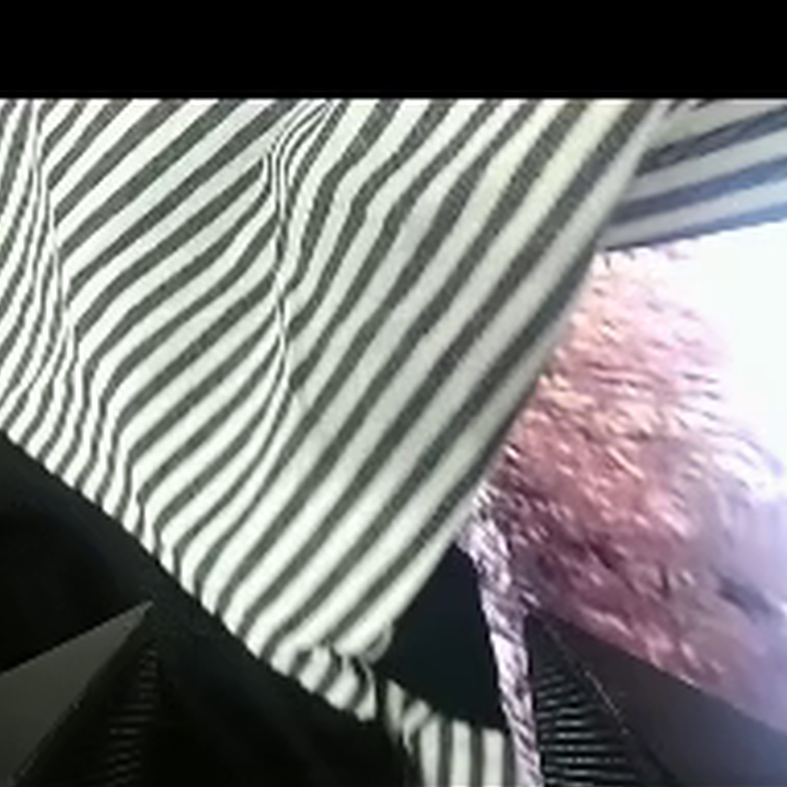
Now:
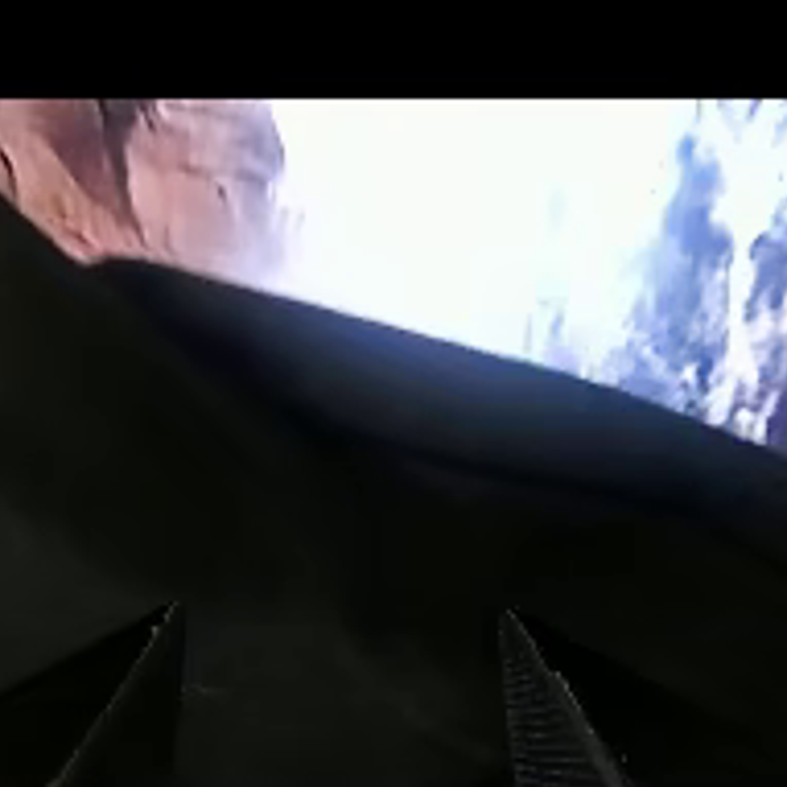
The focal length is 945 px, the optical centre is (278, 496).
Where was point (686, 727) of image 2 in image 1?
on the gripper
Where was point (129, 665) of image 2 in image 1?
on the gripper
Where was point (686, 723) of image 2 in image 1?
on the gripper
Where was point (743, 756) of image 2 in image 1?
on the gripper
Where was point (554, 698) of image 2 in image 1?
on the gripper
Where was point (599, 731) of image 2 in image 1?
on the gripper
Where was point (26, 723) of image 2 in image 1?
on the gripper
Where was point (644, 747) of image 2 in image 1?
on the gripper
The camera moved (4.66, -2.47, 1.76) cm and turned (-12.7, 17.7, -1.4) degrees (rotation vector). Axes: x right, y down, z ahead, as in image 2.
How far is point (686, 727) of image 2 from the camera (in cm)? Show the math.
Match in image 1: it moves with the camera, so can't triangulate
Estimated depth ≈ 12.2 cm
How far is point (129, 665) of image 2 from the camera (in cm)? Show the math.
Match in image 1: it moves with the camera, so can't triangulate
Estimated depth ≈ 14.5 cm
